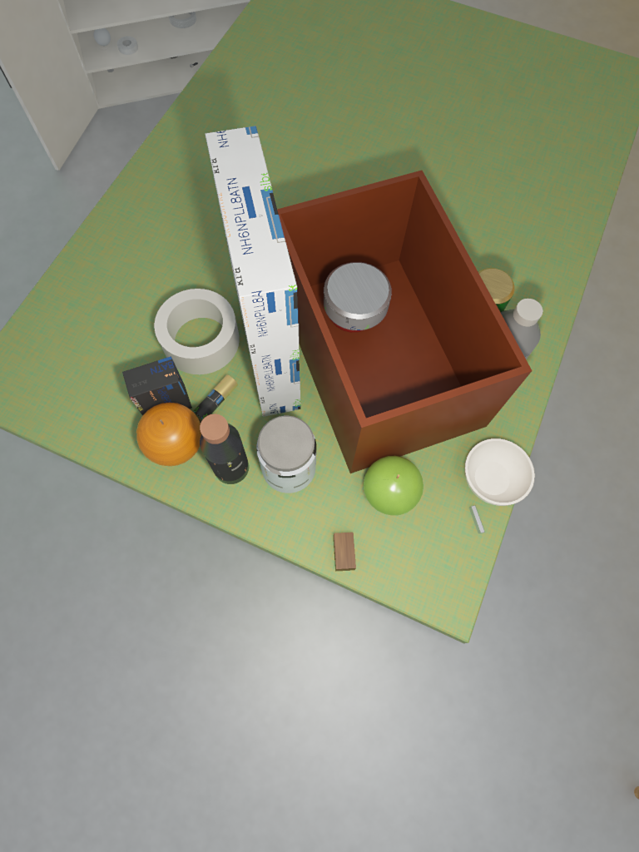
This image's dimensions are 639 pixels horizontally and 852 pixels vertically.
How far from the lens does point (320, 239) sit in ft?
2.49

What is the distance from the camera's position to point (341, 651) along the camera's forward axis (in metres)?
1.47

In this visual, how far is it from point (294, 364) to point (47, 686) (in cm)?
124.7

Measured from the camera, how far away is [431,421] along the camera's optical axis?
2.161ft

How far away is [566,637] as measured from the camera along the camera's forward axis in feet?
4.89

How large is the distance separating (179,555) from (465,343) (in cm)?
109.5

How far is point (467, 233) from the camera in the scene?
0.89 m

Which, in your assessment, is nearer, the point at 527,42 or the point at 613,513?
the point at 527,42

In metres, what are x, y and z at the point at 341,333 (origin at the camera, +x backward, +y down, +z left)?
(-0.821, -0.134, -0.032)

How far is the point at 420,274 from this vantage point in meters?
0.81

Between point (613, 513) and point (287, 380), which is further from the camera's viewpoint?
point (613, 513)

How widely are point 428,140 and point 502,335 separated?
0.50m

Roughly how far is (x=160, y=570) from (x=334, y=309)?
3.563 ft

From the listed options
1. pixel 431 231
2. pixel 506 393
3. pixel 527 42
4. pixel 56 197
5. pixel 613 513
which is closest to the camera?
pixel 506 393

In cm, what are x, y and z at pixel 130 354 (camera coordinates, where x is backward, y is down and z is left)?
(-80.6, -10.1, 26.9)

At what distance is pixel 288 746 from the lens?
138.8 centimetres

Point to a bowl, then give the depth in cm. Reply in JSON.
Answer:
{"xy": [499, 472], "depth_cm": 74.9}

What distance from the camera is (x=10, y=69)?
1.68 m

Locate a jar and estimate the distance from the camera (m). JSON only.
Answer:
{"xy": [287, 453], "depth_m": 0.646}
